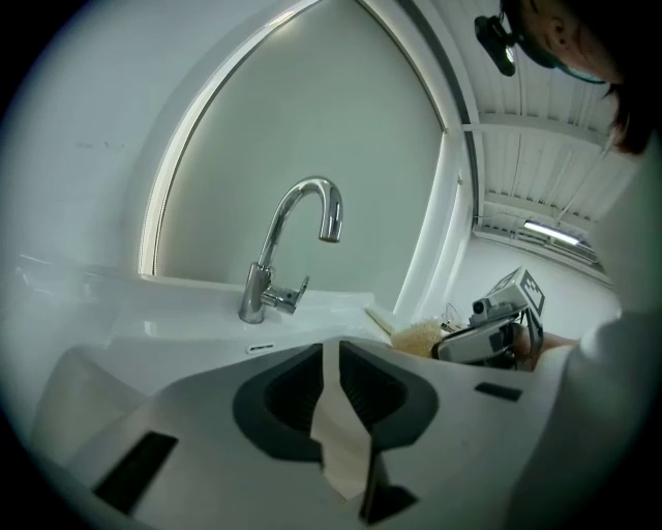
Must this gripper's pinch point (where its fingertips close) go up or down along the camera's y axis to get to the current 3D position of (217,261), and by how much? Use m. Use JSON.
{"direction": "up", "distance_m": 0.065}

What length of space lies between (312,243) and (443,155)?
5.393 ft

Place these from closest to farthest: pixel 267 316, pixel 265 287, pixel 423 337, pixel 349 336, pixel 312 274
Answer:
pixel 423 337, pixel 265 287, pixel 267 316, pixel 349 336, pixel 312 274

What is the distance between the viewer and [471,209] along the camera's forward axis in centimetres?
243.2

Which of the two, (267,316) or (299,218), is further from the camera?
(299,218)

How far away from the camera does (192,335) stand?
0.547 feet

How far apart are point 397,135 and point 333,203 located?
0.945 m

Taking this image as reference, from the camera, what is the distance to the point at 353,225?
0.674 metres

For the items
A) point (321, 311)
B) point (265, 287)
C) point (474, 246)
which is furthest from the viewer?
point (474, 246)

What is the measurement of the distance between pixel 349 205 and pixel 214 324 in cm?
60.2

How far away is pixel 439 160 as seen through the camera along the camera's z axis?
117.5 cm

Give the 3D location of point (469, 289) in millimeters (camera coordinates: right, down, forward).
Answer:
(3238, 557, 2942)

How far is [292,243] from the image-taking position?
510mm

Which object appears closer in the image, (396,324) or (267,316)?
(267,316)

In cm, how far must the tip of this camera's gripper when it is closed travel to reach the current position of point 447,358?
11.1

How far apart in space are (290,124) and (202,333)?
22.34 inches

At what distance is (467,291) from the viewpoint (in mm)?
2954

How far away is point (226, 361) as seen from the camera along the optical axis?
0.626 feet

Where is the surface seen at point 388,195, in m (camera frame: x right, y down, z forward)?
(0.316, -0.388, 0.788)

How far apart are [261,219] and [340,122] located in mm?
479

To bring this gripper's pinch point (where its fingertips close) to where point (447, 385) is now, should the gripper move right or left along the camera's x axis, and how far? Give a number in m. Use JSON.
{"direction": "right", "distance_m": 0.033}

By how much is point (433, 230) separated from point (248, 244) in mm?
1392

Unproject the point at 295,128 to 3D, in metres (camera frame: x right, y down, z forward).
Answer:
(-0.110, -0.424, 0.386)

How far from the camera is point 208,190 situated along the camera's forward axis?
1.011 feet

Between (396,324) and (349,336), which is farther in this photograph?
(396,324)

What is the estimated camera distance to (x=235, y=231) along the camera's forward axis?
15.07 inches

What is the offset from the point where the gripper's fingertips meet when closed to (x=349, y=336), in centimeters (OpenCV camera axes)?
(3.7, 12.5, 25.8)
